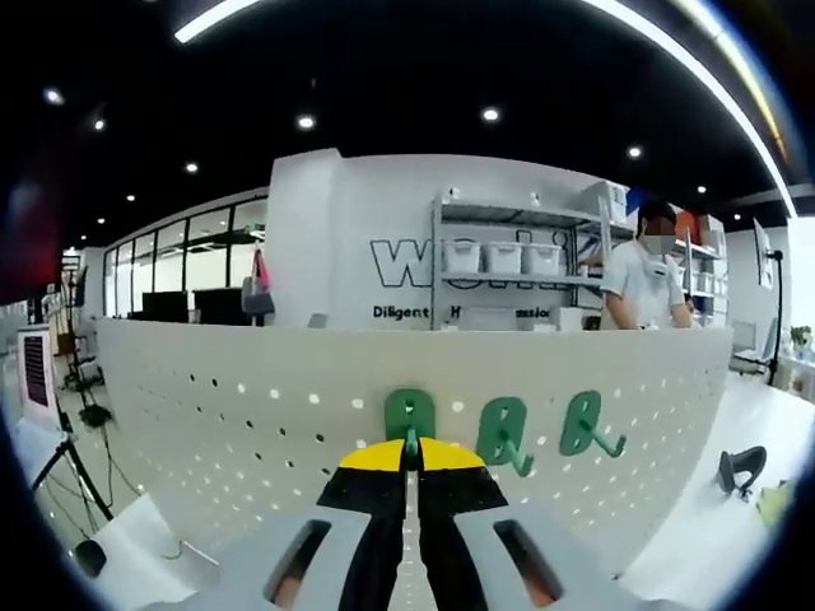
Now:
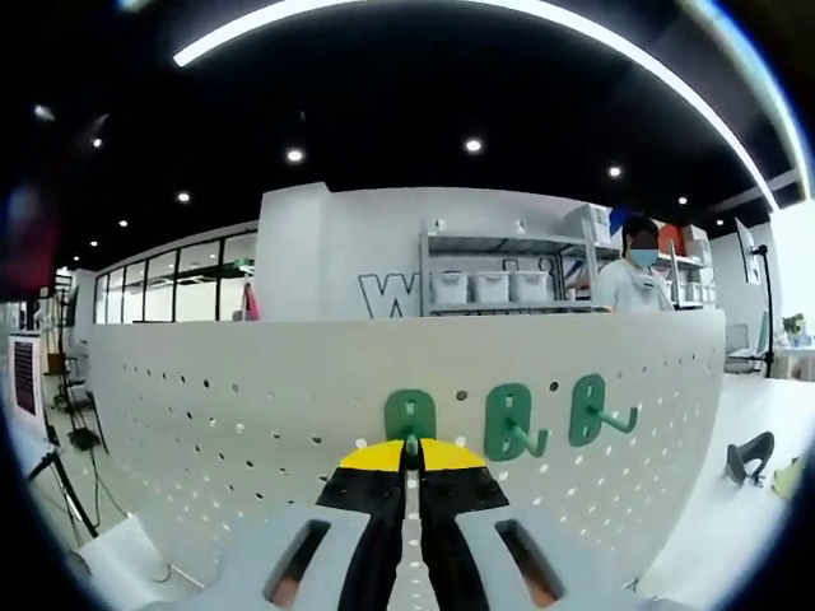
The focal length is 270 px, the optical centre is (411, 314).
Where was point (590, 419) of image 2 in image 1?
[582, 432]
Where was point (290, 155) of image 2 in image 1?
[301, 122]
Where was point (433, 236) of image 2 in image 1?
[447, 204]
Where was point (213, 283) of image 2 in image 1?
[223, 249]
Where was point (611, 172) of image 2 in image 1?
[631, 152]
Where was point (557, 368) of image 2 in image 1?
[553, 384]
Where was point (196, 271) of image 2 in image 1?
[206, 238]
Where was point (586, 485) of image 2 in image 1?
[573, 490]
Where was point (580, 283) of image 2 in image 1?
[592, 260]
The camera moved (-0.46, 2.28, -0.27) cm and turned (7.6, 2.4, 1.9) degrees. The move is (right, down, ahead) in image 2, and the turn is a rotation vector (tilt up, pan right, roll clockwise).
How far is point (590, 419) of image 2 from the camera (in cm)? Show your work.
Same point in image 1: (582, 432)
Lens distortion: too large to triangulate
Depth ≈ 12.6 cm
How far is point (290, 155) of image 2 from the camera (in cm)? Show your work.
Same point in image 1: (301, 122)
Lens distortion: too large to triangulate
Depth ≈ 192.1 cm
